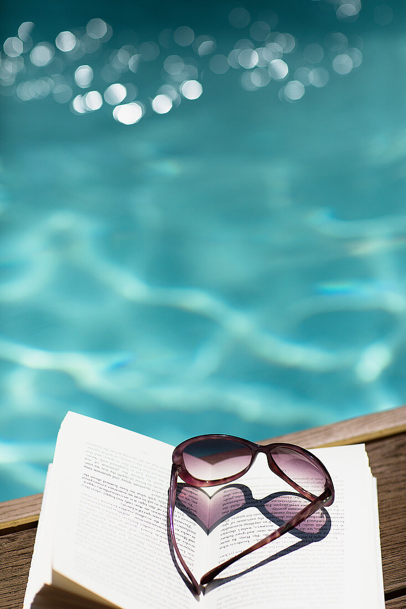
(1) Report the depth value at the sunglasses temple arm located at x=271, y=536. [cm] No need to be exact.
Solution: 72
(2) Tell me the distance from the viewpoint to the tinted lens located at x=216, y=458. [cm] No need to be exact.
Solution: 80
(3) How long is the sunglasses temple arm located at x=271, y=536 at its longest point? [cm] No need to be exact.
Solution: 13
